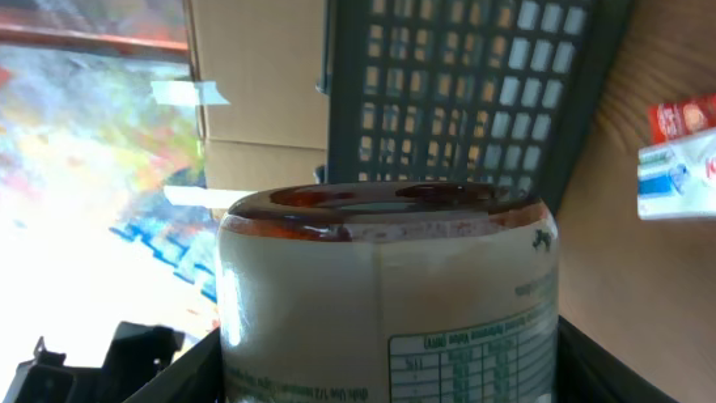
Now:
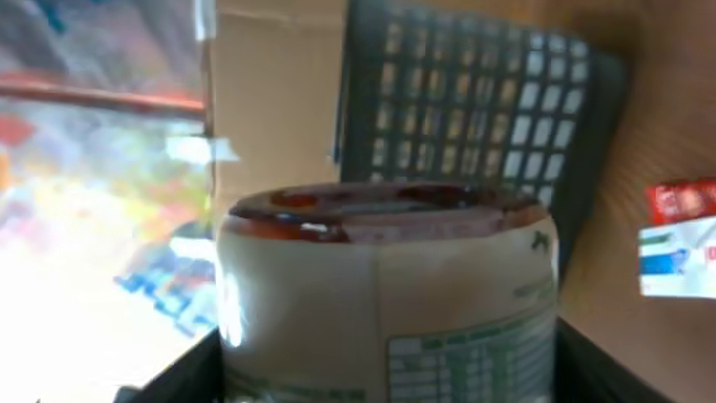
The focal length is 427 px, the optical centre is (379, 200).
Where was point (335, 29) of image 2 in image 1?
out of view
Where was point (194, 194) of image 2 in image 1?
[184, 140]
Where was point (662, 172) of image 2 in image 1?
[664, 88]
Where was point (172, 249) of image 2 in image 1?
[166, 197]
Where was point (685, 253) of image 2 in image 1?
[685, 170]
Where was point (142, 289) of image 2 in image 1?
[138, 238]
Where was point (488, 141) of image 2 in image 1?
[484, 66]
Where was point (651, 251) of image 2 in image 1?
[649, 173]
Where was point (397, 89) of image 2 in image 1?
[388, 12]
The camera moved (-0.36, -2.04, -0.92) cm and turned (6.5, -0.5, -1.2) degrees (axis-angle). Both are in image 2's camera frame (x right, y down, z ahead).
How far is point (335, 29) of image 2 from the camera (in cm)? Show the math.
In image 1: out of view, so can't triangulate
Depth ≈ 81.3 cm
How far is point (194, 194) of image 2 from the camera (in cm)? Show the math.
In image 1: (184, 140)
Lens distortion: small
Corrected for the turn = (184, 140) rotated by (-6.5, 0.5, 1.2) degrees = (191, 185)
Shift in y = 185 - 194 = -9 px, too small to triangulate
Depth ≈ 97.0 cm
